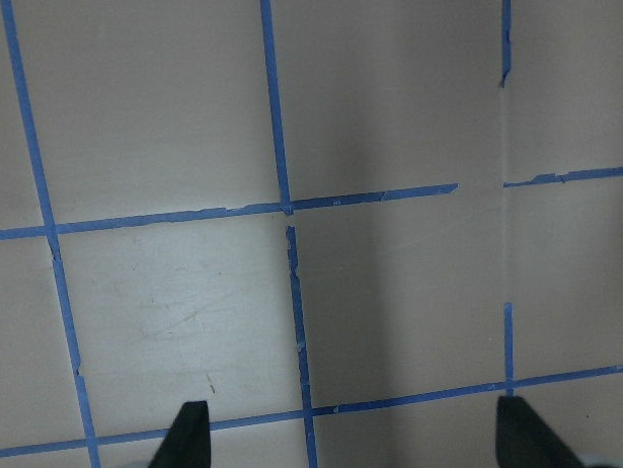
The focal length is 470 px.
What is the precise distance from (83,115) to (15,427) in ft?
1.13

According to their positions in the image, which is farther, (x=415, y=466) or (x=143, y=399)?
(x=415, y=466)

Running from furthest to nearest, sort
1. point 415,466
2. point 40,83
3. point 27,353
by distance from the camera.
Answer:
point 415,466 → point 27,353 → point 40,83

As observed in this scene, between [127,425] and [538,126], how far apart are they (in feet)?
1.83

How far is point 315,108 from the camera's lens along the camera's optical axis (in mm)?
483

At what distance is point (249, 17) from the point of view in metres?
0.46

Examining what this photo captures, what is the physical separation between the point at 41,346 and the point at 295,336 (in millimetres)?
270

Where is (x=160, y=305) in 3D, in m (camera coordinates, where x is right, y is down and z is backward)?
(-0.161, 0.076, -0.501)

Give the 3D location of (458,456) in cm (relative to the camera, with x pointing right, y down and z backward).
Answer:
(17.9, 27.1, -56.7)

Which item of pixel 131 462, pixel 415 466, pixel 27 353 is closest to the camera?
pixel 27 353

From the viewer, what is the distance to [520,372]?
1.825 ft

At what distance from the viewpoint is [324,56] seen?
0.47m

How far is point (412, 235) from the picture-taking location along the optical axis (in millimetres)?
515

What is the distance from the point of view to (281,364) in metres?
0.53

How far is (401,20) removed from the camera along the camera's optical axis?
477mm

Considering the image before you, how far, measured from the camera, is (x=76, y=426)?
0.51 metres

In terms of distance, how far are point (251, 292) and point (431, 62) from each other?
0.31 m

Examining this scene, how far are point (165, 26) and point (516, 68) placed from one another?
35.9 cm

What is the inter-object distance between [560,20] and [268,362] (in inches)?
18.90

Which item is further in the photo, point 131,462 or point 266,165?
point 131,462

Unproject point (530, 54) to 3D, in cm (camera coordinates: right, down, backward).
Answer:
(23.0, -18.9, -49.5)

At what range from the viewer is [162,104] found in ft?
1.53

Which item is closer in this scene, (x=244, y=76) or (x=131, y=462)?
(x=244, y=76)
